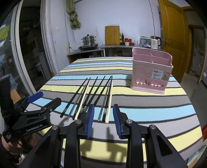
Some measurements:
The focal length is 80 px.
The straight-line distance between the counter near 116,46 and the table near 149,106 is 49.4 in.
In the real scene, the kettle near 155,41 and point 44,72 are separated by 105.2 in, point to point.
Depth-wise, the counter near 116,46 exceeds the table near 149,106 by 39.7 in.
Comparing how far the steamer pot near 89,39 and the kettle near 155,41 are from the camera, the farther is the steamer pot.
